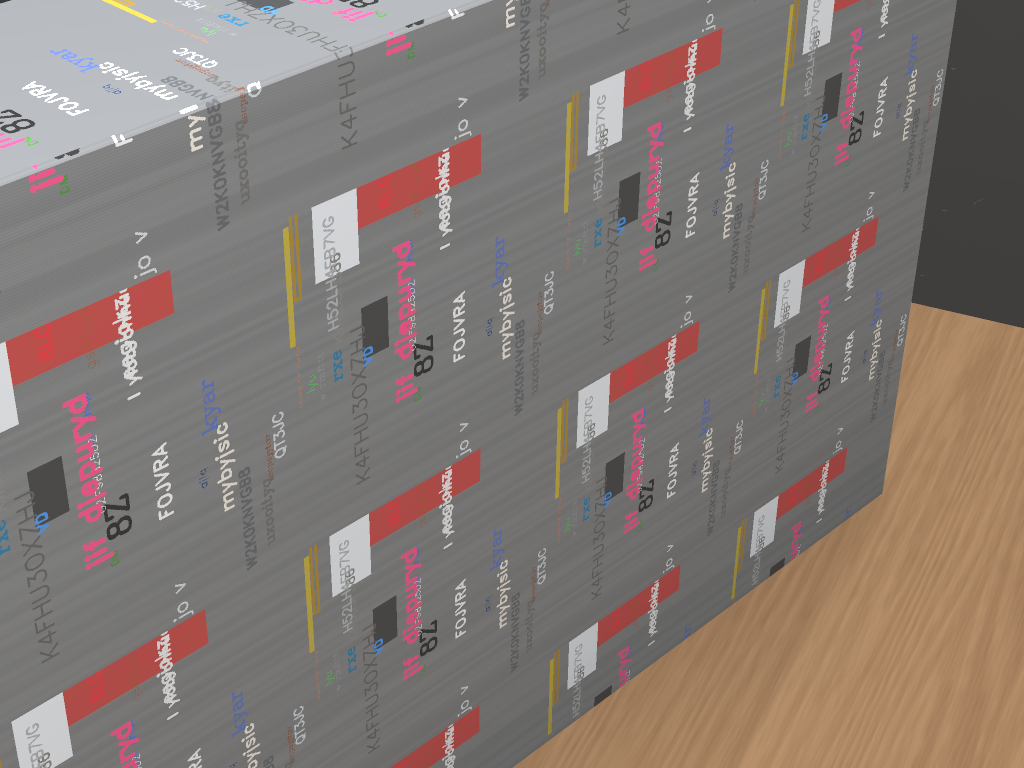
Q: Estimate the camera's range to the surface at [566, 419]. (Unit: m)
A: 0.384 meters.
Q: Please report the distance between the lens and the surface at [238, 195]. (Unit: m)
A: 0.291 meters.
Q: What is the distance between the camera and the surface at [958, 2]? (Unit: m)
A: 0.799 meters.
Q: Would you say the surface at [275, 571] sits under 0.2 meters away from the camera? Write 1 for yes and 0 for no.
A: 0
Q: Estimate the distance from the camera to the surface at [409, 309]. (Unit: m)
A: 0.333 meters.
Q: Estimate how far from the lens the surface at [762, 377] is. (Unit: m)
A: 0.437 meters.
Q: Has the surface at [286, 459] got more than 0.4 meters of space between it and the camera? Write 1 for yes and 0 for no.
A: 0
Q: How far is it from the surface at [286, 459] over to the surface at [238, 195]? (Unit: m)
A: 0.054 meters.
